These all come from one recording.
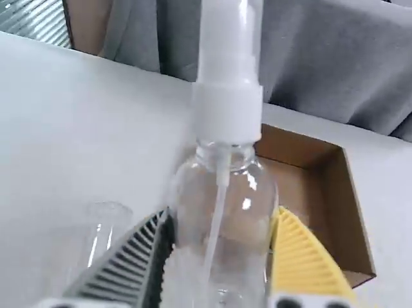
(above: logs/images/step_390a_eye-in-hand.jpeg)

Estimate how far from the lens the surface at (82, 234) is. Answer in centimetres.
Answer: Around 26.1 cm.
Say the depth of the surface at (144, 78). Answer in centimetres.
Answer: Around 41.6 cm.
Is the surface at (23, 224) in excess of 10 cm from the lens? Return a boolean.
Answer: True
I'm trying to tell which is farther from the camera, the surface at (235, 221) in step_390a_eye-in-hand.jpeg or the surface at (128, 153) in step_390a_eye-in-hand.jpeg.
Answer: The surface at (128, 153) in step_390a_eye-in-hand.jpeg.
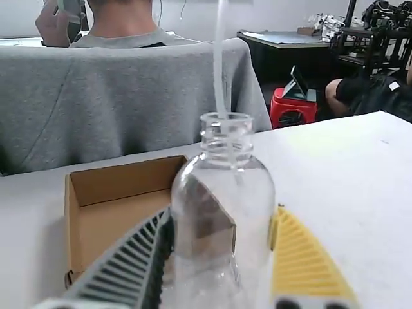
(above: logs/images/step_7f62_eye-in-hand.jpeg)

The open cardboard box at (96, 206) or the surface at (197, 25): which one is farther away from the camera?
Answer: The surface at (197, 25).
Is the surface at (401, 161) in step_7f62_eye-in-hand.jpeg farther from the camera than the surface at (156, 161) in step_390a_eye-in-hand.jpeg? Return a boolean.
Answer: True
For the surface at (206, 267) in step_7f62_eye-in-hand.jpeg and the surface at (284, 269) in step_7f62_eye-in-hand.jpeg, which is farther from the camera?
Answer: The surface at (206, 267) in step_7f62_eye-in-hand.jpeg.
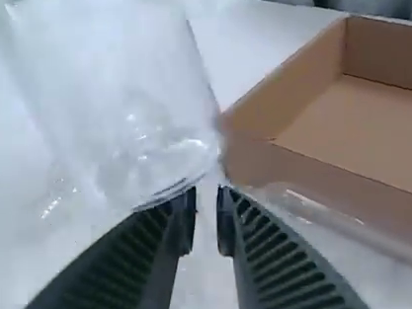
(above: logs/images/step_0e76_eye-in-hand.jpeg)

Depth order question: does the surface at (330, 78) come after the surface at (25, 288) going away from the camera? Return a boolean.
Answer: True
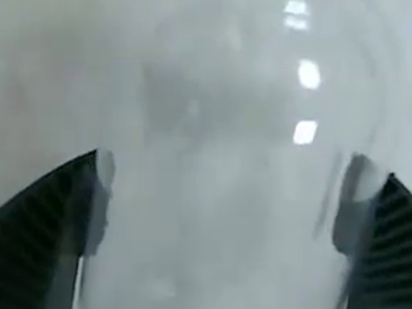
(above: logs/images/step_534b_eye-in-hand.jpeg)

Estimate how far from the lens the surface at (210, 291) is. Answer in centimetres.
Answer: Around 14.6 cm.
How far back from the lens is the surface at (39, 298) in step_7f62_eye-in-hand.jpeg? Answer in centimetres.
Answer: Around 27.3 cm.
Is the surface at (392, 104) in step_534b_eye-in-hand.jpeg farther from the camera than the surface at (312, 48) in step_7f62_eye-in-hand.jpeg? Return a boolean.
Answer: False
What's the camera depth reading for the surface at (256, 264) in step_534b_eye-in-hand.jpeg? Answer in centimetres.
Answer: Around 14.4 cm.
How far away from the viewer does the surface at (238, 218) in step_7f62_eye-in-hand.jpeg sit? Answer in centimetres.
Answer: Around 10.7 cm.
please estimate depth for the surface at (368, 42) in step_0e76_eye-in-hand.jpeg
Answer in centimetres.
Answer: Around 42.9 cm.
